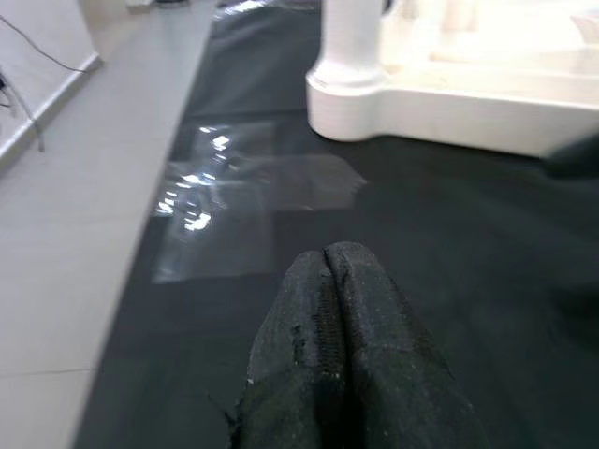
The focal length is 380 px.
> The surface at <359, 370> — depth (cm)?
6.0cm.
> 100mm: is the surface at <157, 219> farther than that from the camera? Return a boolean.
True
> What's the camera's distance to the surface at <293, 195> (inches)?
10.8in.
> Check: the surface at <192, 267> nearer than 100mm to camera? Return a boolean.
False
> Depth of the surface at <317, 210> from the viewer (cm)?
26.2cm.
